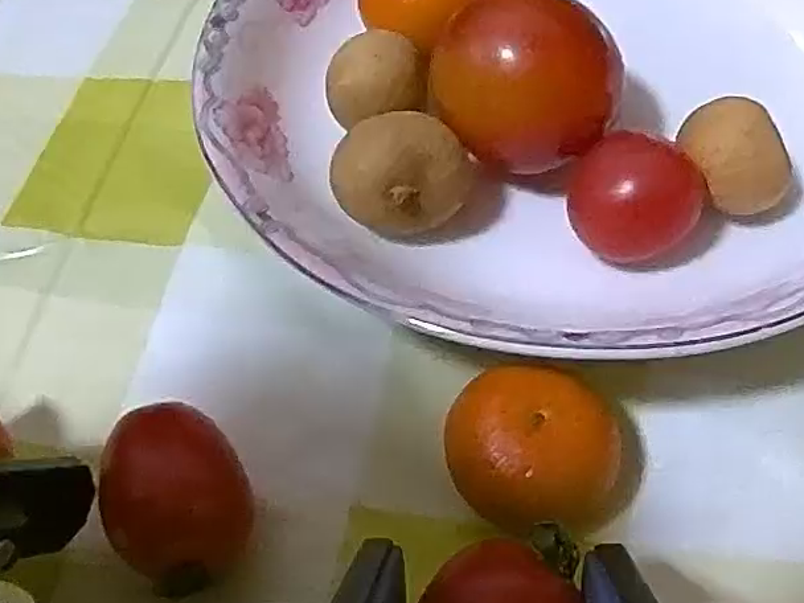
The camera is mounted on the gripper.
Assuming the lens faces north, is the loose oval tomato seen at 175,495 west or east of the small tomato seen at 634,197?
A) west B) east
Answer: A)
A vertical partition drawn in the image halfway between the loose oval tomato seen at 175,495 and the large tomato seen at 524,78 splits the picture in two. Which part holds the large tomato seen at 524,78: right or left?
A) right B) left
Answer: A)
